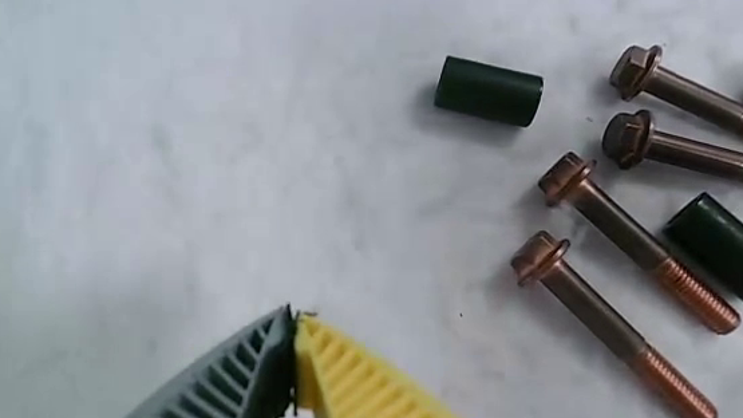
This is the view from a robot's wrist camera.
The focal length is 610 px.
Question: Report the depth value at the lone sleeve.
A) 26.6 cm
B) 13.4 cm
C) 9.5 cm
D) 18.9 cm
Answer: D)

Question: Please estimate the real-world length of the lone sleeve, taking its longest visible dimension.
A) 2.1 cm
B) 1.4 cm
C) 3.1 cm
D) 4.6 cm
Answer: C)

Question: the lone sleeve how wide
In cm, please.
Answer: 1.6 cm.

